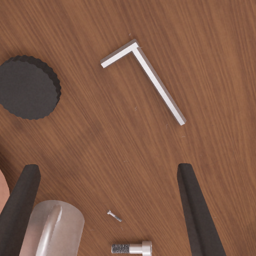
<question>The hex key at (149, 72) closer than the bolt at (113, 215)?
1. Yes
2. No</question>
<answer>1</answer>
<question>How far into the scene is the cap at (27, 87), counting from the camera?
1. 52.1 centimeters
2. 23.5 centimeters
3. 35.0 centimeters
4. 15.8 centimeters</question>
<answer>2</answer>
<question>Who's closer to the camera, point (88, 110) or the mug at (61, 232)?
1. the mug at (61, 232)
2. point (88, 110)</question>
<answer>2</answer>
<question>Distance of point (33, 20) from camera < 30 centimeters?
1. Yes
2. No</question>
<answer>1</answer>
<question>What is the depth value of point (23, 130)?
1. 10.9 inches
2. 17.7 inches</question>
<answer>1</answer>
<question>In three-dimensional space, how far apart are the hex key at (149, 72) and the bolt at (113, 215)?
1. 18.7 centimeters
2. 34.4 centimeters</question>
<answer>1</answer>
